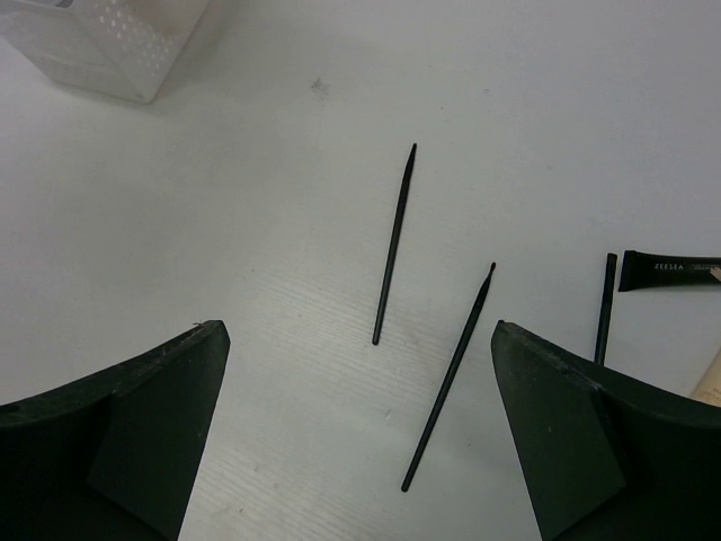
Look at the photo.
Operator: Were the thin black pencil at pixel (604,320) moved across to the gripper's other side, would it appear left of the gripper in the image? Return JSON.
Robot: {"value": "yes"}
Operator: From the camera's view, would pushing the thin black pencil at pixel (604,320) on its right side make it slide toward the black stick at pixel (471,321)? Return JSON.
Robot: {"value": "yes"}
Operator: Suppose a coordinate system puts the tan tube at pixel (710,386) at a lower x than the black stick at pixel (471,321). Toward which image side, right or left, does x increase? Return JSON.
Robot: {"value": "left"}
